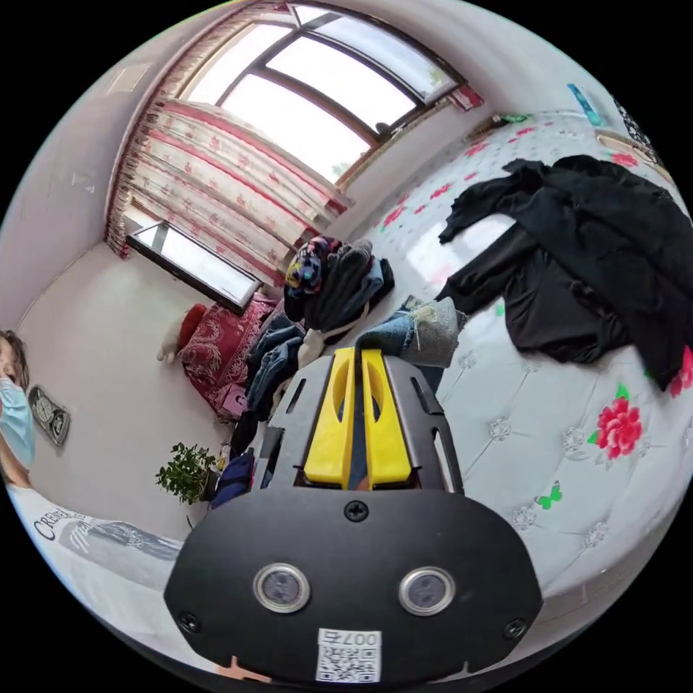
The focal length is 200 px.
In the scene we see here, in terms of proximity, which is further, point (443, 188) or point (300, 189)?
point (300, 189)

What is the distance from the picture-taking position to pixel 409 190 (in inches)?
58.50

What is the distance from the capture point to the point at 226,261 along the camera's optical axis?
202.7 centimetres

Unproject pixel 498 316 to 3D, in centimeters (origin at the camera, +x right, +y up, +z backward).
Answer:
(36.2, 7.5, -40.6)

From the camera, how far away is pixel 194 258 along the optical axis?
73.73 inches

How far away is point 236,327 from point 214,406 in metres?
0.795

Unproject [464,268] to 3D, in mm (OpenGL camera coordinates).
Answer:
(354, 236, -533)

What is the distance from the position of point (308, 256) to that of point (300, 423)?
85.7 cm

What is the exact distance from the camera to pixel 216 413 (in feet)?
5.638

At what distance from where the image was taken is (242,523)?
0.125ft

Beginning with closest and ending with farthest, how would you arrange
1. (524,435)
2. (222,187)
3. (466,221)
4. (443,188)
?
(524,435)
(466,221)
(443,188)
(222,187)

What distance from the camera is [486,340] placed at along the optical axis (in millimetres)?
407

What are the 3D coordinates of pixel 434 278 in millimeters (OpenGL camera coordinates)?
(313, 242, -670)

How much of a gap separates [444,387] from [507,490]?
0.843ft

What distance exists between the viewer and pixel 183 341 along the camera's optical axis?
64.20 inches

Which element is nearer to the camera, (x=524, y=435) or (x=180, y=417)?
(x=524, y=435)

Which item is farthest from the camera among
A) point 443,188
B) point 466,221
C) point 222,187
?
point 222,187

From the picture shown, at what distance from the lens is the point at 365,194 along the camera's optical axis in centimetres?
166.6

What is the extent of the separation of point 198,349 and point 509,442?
2038 millimetres

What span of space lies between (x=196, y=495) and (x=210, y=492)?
0.120 metres

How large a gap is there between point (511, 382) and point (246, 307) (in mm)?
2275

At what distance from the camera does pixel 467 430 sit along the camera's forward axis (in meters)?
0.341

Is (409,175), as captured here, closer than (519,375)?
No
